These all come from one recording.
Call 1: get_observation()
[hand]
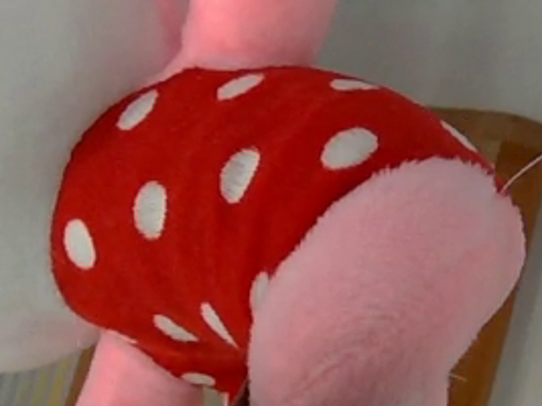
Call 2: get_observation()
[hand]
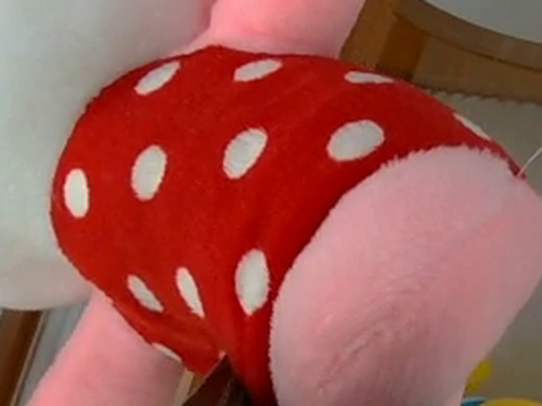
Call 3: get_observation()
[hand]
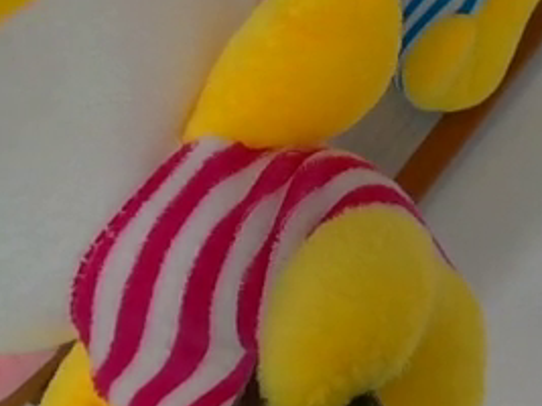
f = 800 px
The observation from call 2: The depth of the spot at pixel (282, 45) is 0.139 metres.
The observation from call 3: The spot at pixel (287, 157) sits 0.145 metres from the camera.
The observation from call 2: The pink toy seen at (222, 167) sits 0.115 metres from the camera.
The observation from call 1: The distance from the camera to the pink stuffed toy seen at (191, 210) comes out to 0.121 metres.
